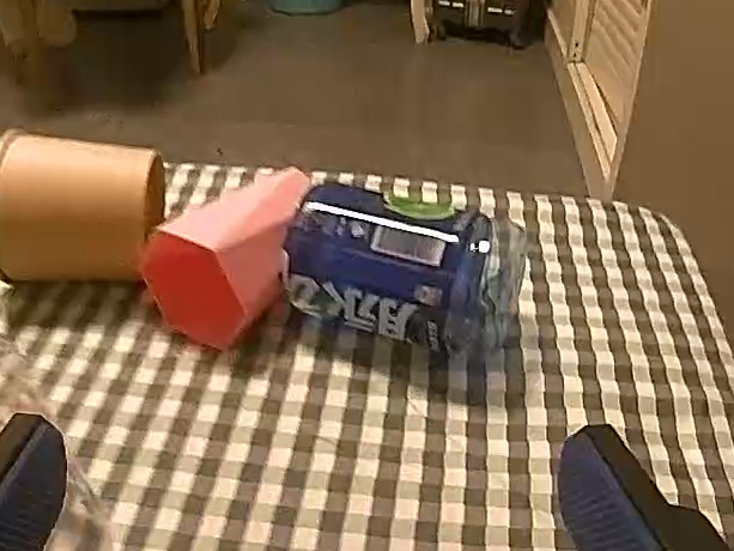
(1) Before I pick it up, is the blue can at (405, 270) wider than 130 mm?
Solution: No
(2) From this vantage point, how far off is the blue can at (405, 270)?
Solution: 34.0 cm
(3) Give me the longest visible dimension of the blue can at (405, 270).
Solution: 11.4 cm
